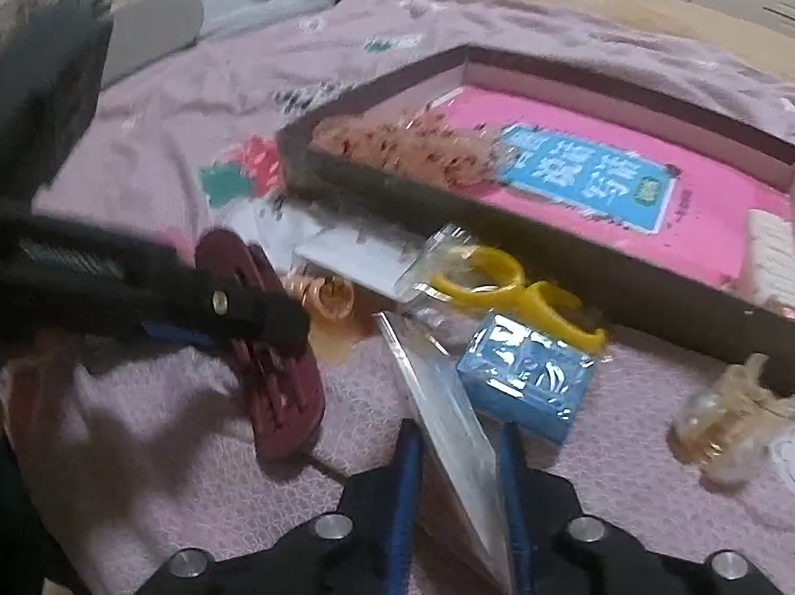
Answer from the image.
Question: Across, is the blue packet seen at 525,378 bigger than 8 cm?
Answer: Nope.

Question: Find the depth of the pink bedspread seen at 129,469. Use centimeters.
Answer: The camera is 14 cm from the pink bedspread seen at 129,469.

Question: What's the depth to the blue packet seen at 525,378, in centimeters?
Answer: Close to 15 cm.

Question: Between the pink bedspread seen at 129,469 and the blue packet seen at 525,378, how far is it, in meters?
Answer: I'd say 0.15 m.

